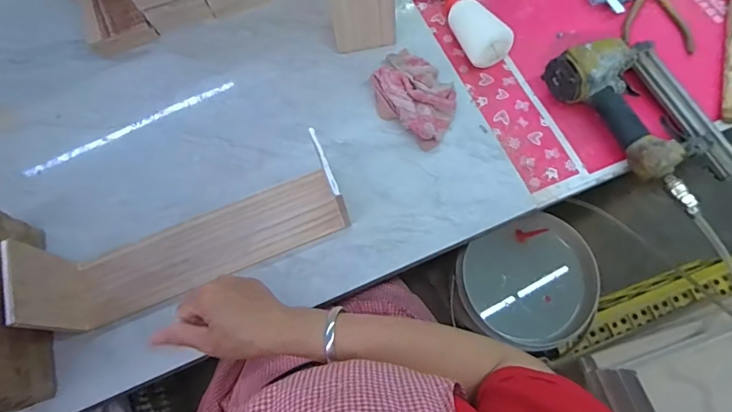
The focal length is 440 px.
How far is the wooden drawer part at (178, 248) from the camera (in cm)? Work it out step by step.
Opposite edges: (2, 303), (336, 180)
Real size: about 40.0 cm
Apparent size = sqrt((336 - 2)^2 + (303 - 180)^2) = 356 px
Distance = focal length * real size / apparent size = 440 * 40.0 / 356 = 49.4 cm
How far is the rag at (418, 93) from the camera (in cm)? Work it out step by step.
Opposite edges: (376, 70), (449, 127)
Real size: about 12.7 cm
Apparent size = sqrt((449 - 376)^2 + (127 - 70)^2) = 93 px
Distance = focal length * real size / apparent size = 440 * 12.7 / 93 = 60.1 cm
